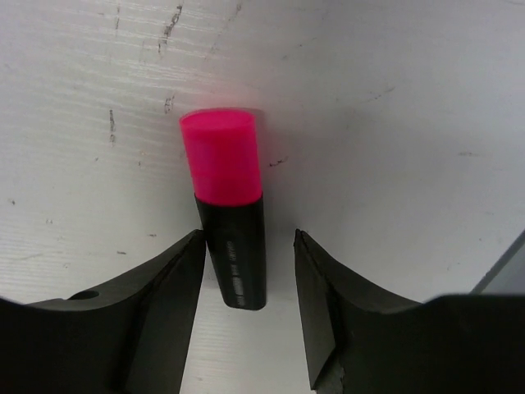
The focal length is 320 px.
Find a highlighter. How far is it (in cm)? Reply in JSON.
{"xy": [219, 137], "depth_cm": 10.6}
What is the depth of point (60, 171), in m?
0.131
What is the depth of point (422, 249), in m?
0.161
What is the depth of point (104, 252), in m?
0.161
